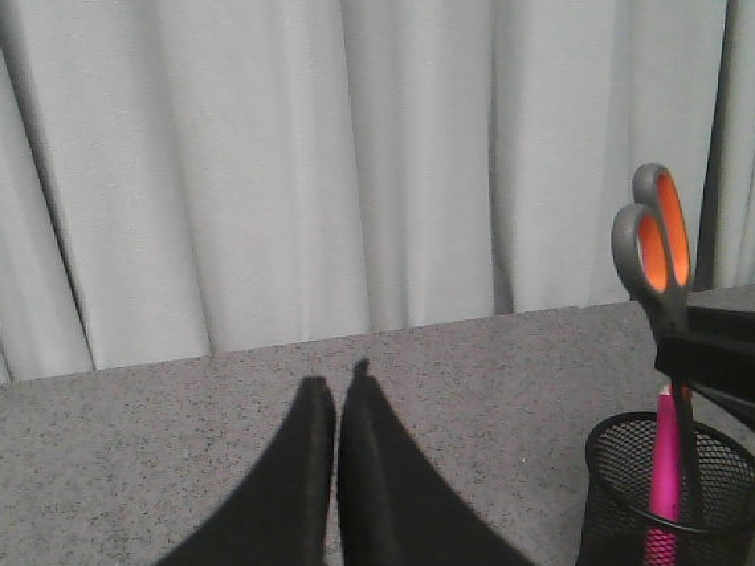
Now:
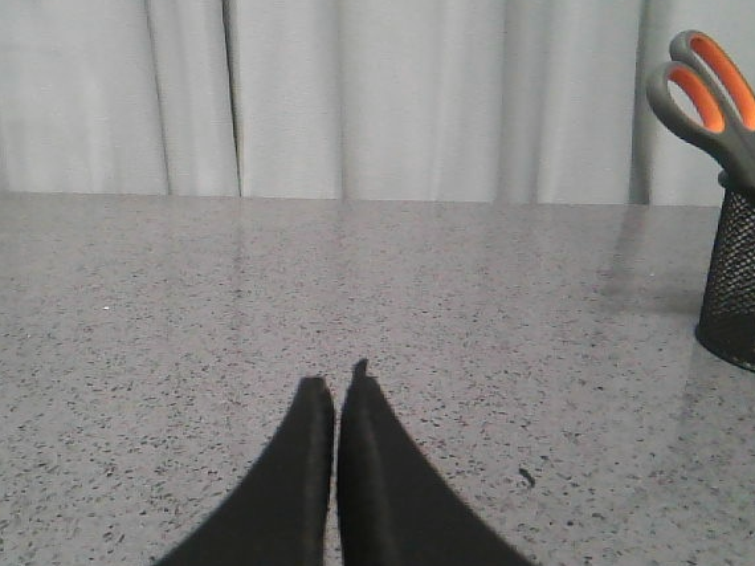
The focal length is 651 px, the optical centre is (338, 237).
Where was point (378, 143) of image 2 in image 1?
[240, 287]
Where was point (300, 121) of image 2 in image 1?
[150, 287]
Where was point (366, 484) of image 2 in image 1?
on the gripper
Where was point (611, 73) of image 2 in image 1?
[466, 196]
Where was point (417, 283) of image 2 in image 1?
hidden
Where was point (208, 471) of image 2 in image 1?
out of view
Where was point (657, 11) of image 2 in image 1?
[504, 129]
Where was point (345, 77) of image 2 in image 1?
[194, 229]
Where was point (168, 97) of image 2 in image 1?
out of view
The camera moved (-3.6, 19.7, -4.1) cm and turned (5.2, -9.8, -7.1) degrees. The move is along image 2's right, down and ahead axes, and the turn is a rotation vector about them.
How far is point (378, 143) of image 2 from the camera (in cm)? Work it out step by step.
Match in image 1: (240, 287)
Lens distortion: small
Corrected for the turn = (240, 287) rotated by (-5.2, 9.8, 7.1) degrees = (342, 340)
Disparity in y = 340 - 143 = 197 px
Pixels from centre = 340 - 237 = 103 px
Depth = (focal length * move down - pixels from centre * move ahead) / disparity = (651 * 19.7 - 103 * (-4.1)) / 197 = (12824.7 - (-422.3)) / 197 = 13247 / 197 = 67.2 cm
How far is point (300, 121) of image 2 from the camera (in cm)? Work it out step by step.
Match in image 1: (150, 287)
Lens distortion: small
Corrected for the turn = (150, 287) rotated by (-5.2, 9.8, 7.1) degrees = (256, 328)
Disparity in y = 328 - 121 = 207 px
Pixels from centre = 328 - 237 = 91 px
Depth = (focal length * move down - pixels from centre * move ahead) / disparity = (651 * 19.7 - 91 * (-4.1)) / 207 = (12824.7 - (-373.1)) / 207 = 13197.8 / 207 = 63.8 cm
